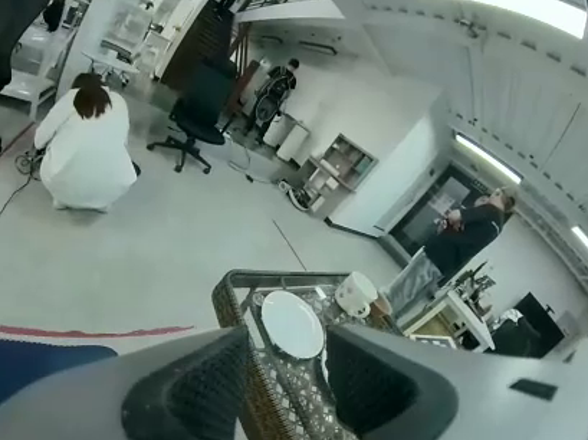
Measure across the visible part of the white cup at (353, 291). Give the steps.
Physical size ≈ 10.5 cm
Opposite edges: (343, 281), (370, 308)
Size in the image = √((370 − 343)² + (308 − 281)²) = 38 px
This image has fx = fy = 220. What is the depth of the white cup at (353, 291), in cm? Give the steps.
Distance from the camera = focal length × physical size / size in the image = 220 × 10.5 / 38 = 60.8 cm
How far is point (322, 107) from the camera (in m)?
4.010
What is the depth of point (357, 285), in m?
0.565
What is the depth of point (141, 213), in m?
1.289
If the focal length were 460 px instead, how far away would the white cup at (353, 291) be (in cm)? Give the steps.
Distance from the camera = focal length × physical size / size in the image = 460 × 10.5 / 38 = 127.1 cm
